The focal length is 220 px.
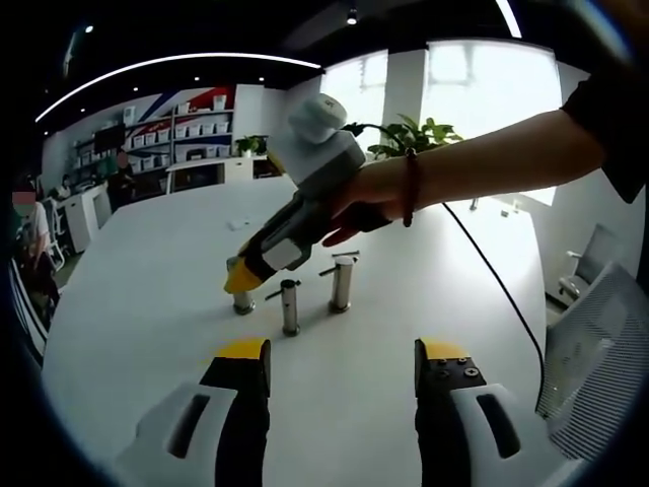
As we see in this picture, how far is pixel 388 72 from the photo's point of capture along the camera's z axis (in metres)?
2.330

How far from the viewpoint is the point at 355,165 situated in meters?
0.168

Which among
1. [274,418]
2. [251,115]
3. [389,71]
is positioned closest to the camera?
[274,418]

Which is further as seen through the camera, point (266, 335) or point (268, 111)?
point (268, 111)

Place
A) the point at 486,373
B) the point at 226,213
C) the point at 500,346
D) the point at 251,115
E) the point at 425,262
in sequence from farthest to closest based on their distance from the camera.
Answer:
the point at 251,115 > the point at 226,213 > the point at 425,262 > the point at 500,346 > the point at 486,373

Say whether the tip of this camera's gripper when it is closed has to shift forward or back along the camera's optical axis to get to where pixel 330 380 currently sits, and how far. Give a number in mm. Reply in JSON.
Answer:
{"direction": "forward", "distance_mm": 46}

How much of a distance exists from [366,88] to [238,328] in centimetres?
386.4

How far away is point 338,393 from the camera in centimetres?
15.1

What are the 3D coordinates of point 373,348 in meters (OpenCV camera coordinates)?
(0.036, 0.102, 0.198)

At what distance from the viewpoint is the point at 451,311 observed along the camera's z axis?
25.0 centimetres

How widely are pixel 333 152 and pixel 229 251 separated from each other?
276mm

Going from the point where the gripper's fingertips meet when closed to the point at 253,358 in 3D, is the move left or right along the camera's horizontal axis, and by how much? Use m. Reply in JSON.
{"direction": "left", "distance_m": 0.042}

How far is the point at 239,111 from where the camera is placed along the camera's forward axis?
398.8 cm

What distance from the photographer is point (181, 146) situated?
135.69 inches

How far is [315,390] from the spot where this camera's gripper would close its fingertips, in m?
0.074

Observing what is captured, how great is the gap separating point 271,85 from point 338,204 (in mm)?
5918

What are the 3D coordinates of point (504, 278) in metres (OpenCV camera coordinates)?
(0.334, 0.062, 0.334)

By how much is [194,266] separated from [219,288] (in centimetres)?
8.5

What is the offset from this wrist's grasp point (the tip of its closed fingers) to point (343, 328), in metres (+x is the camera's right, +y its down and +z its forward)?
(0.002, 0.029, 0.106)

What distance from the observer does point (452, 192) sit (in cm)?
16.4

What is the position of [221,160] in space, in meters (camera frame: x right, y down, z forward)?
(-1.533, -1.138, 2.358)

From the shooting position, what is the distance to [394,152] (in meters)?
0.752

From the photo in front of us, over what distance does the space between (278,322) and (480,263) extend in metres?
0.406

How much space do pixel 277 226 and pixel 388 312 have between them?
0.535 ft

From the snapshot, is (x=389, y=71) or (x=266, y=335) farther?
(x=389, y=71)

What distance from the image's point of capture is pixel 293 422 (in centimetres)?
12.1

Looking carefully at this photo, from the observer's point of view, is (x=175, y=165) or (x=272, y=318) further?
(x=175, y=165)
